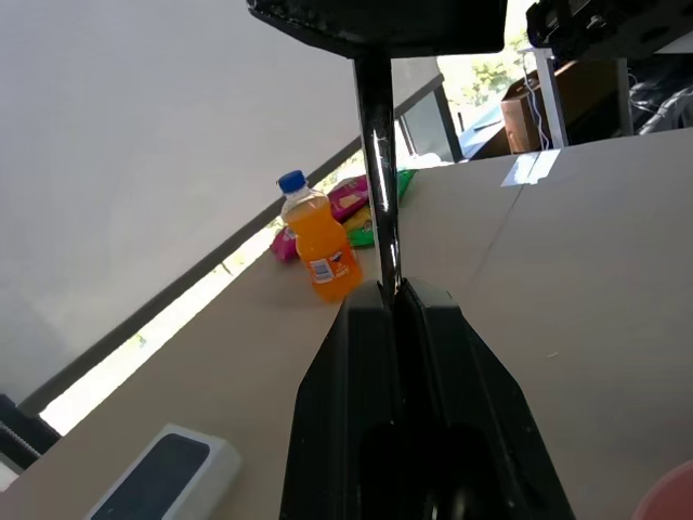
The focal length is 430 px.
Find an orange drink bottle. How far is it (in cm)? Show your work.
Pixel: (322, 244)
Edges: (298, 252), (346, 231)
Size in the image = √((346 − 298)² + (252 − 231)²) = 52 px
Physical size ≈ 6.3 cm
Depth = focal length × physical size ÷ size in the image = 430 × 6.3 ÷ 52 = 52.1 cm
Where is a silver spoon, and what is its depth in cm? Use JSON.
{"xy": [379, 206], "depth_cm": 9.7}
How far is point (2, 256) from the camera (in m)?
0.603
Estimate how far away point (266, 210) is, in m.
0.960
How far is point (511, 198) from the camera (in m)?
0.576
